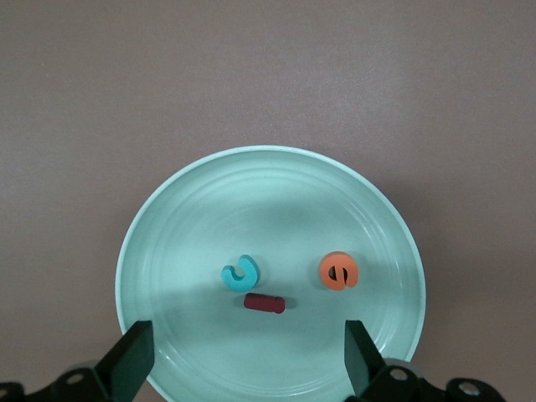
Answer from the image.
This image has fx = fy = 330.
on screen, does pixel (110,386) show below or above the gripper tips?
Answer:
Below.
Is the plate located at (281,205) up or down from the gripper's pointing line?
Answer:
Up.
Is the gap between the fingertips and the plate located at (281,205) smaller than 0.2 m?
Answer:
Yes.
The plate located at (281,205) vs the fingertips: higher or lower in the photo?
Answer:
Higher.
